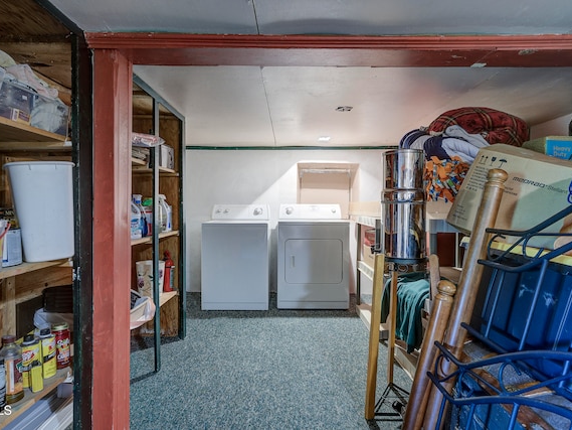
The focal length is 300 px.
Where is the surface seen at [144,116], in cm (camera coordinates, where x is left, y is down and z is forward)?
(111, -77, 232)

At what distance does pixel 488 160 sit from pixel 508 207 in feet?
0.94

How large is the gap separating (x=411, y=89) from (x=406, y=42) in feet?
2.40

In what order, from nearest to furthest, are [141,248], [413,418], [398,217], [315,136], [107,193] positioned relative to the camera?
[413,418] < [107,193] < [398,217] < [141,248] < [315,136]

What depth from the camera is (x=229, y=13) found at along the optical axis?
3.31 feet

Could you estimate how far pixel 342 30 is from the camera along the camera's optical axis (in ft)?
3.64

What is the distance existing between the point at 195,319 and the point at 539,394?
2724 millimetres

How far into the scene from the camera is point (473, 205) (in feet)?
4.15

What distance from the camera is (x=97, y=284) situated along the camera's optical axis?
121cm

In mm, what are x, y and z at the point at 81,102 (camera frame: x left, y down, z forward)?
(805, -444, 1163)

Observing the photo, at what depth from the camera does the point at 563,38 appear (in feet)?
3.65

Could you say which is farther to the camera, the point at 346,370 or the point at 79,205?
the point at 346,370

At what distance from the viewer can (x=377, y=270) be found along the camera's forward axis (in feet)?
5.20

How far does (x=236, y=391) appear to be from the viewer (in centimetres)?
183

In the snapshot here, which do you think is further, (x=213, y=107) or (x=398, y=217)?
(x=213, y=107)

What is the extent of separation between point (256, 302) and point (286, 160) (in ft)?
5.57

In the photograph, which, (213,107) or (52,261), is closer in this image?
(52,261)

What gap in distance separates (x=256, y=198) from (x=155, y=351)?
6.85 ft

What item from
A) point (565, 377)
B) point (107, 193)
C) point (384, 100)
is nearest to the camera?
point (565, 377)

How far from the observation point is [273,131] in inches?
114

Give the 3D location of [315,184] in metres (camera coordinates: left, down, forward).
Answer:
(-0.37, -0.39, 3.83)

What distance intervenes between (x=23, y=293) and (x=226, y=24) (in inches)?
61.1

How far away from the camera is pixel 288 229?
10.5ft
